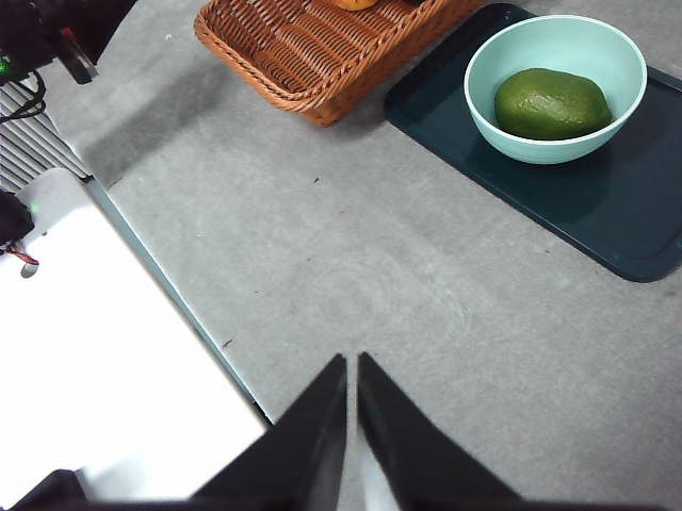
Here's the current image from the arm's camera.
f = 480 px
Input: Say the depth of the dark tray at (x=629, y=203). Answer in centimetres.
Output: 34.4 cm
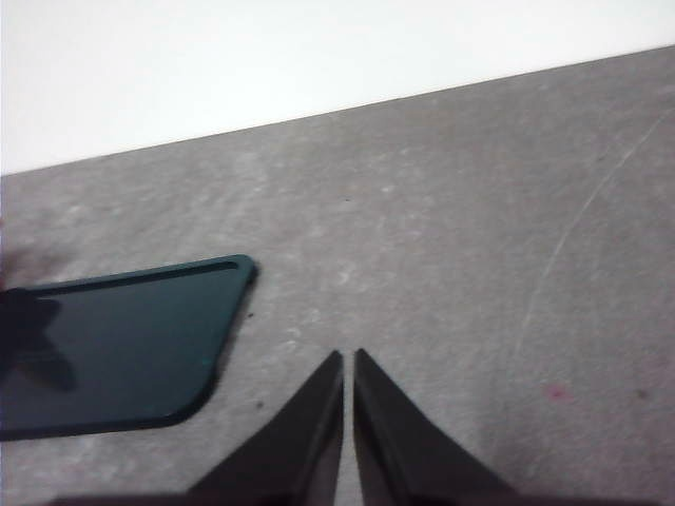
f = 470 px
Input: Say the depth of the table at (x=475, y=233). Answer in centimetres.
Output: 35.8 cm
